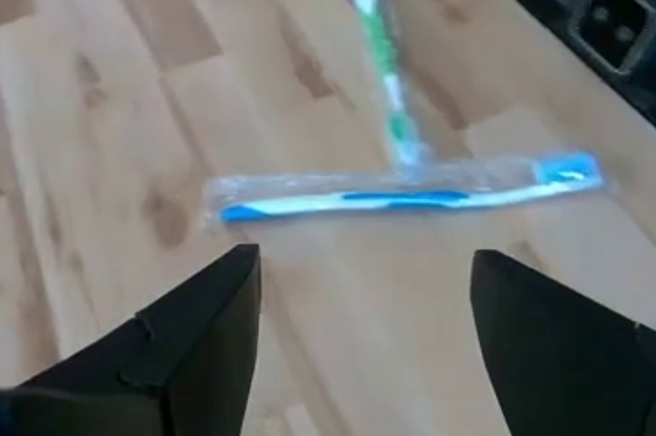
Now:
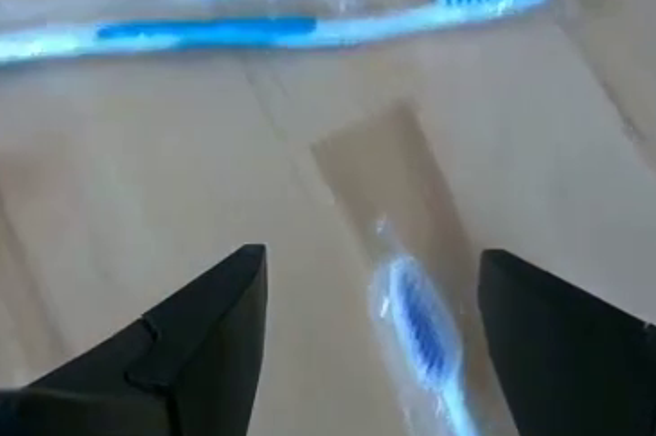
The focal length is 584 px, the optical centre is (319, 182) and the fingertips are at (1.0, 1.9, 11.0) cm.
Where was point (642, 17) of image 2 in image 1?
out of view
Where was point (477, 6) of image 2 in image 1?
[559, 186]
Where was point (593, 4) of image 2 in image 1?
[629, 187]
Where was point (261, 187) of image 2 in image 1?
[445, 291]
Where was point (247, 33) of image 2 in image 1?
[428, 198]
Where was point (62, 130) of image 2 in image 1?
[319, 256]
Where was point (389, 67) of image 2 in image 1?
[511, 221]
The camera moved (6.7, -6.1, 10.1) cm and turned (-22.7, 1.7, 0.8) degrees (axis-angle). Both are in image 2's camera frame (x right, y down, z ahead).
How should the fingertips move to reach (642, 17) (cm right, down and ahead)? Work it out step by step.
Match in image 1: out of view, so can't triangulate
Depth: about 17.8 cm
Right of the camera: about 10.0 cm
Down from the camera: about -5.1 cm
From the fingertips = (right, down, depth) - fingertips = (10.0, -5.1, 17.8) - (1.0, 1.9, 11.0) = (9.0, -7.0, 6.8) cm
Between the fingers? no
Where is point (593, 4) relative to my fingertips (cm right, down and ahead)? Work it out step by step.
Match in image 1: (629, 187)
Lens distortion: small
With the camera's turn undone = (629, 187) rotated by (22.7, -1.7, -0.8) degrees = (629, -59)
Parallax in y = -59 - 4 = -63 px
Pixels from centre = -59 - 182 = -241 px
Depth = (focal length * move down - pixels from centre * move ahead) / parallax = (584 * (-6.1) - (-241) * 10.1) / (-63) = (-3562.4 - (-2434.1)) / (-63) = -1128.3 / (-63) = 17.9 cm
Right of the camera = (x - centre x) * depth / focal length = (593 - 319) * 17.9 / 584 = 8.4 cm
Down from the camera = (y - centre y) * depth / focal length = (4 - 182) * 17.9 / 584 = -5.5 cm
From the fingertips = (right, down, depth) - fingertips = (8.4, -5.5, 17.9) - (1.0, 1.9, 11.0) = (7.4, -7.4, 6.9) cm
Between the fingers? no
